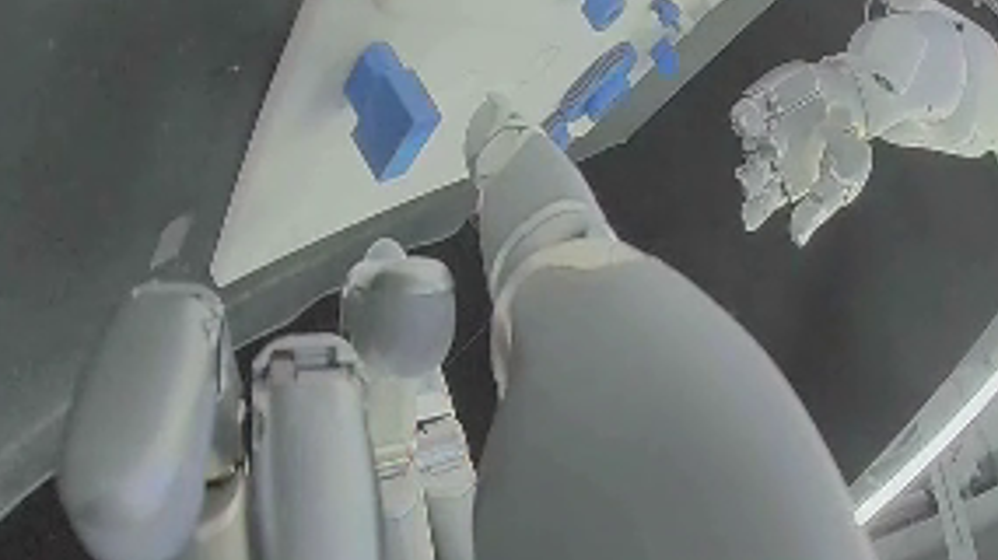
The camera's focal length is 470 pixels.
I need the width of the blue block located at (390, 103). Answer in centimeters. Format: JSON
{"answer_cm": 2.4}
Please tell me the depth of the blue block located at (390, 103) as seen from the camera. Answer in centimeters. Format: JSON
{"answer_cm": 10.6}
